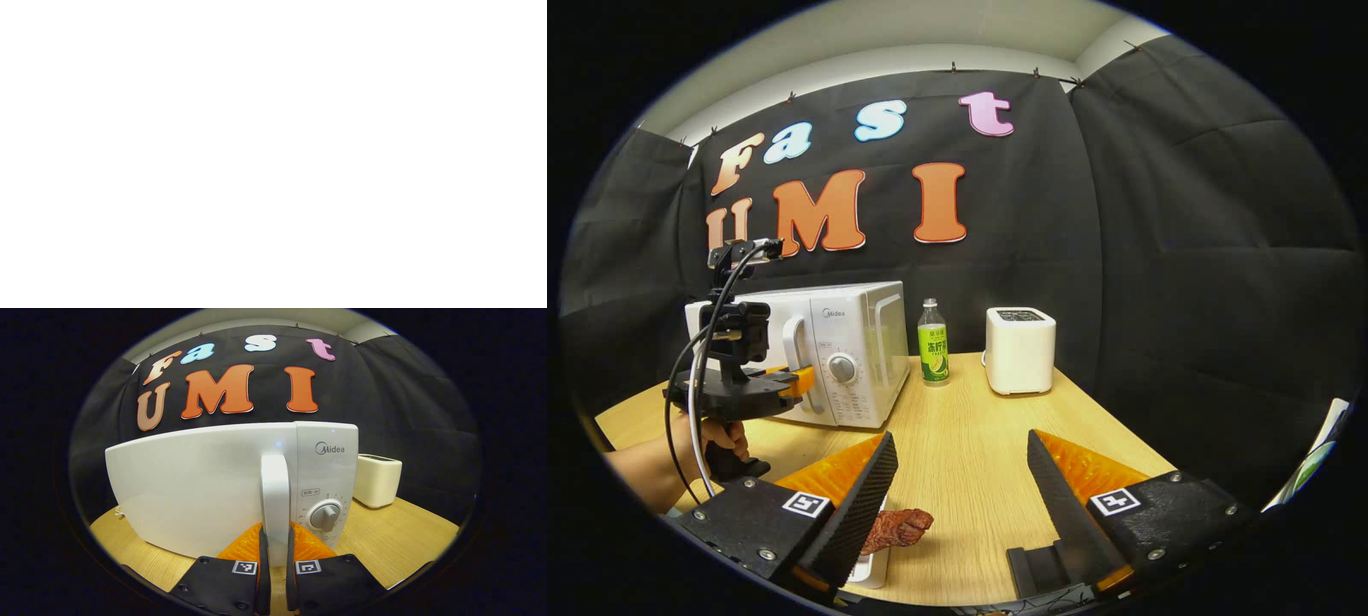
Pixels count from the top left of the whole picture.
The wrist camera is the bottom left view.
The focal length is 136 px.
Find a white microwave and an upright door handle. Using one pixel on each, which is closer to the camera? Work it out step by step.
White microwave: pixel (192, 492), depth ≈ 12.1 cm
Upright door handle: pixel (274, 487), depth ≈ 9.8 cm
Depths: 9.8 < 12.1
Closer: upright door handle
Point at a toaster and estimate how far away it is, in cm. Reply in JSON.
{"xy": [377, 479], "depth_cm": 28.7}
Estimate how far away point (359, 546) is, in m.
0.180
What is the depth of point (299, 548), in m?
0.089
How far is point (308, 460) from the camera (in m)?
0.122
